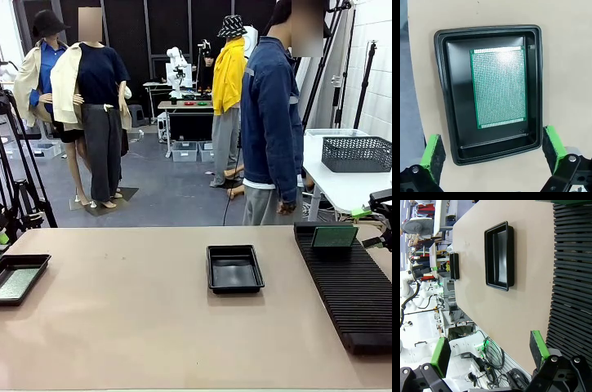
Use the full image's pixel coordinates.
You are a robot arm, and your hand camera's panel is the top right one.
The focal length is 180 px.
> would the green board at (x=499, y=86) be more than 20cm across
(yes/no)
No.
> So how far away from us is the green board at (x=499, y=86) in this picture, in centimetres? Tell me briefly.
The range from the camera to the green board at (x=499, y=86) is 27.0cm.
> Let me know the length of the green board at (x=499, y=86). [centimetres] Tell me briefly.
Along its longest axis, the green board at (x=499, y=86) measures 11.8cm.
